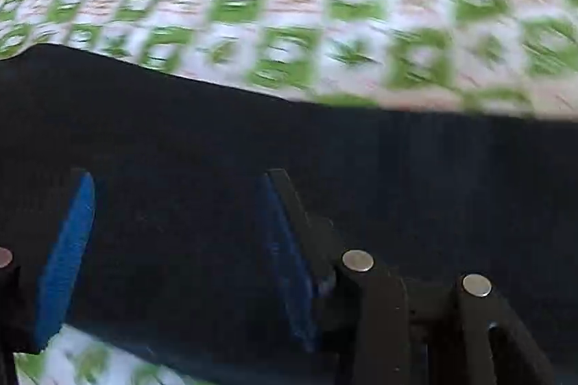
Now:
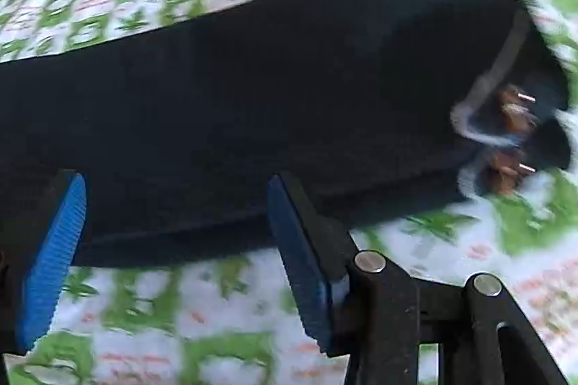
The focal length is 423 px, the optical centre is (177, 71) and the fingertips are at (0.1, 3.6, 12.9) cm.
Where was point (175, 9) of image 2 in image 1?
[411, 53]
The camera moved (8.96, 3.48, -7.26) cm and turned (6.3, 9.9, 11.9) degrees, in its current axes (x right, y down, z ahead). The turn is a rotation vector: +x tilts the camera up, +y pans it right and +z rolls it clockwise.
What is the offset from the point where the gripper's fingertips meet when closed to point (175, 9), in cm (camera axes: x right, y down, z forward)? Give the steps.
Match in image 1: (411, 53)
Lens distortion: too large to triangulate
Estimated depth ≈ 29.9 cm
Right of the camera = (x - centre x) · depth / focal length = (175 - 177) · 29.9 / 423 = -0.1 cm
Down from the camera = (y - centre y) · depth / focal length = (9 - 71) · 29.9 / 423 = -4.4 cm
From the fingertips = (right, down, depth) - fingertips = (-0.1, -4.4, 29.9) - (0.1, 3.6, 12.9) = (-0.2, -8.0, 17.0) cm
Between the fingers? no
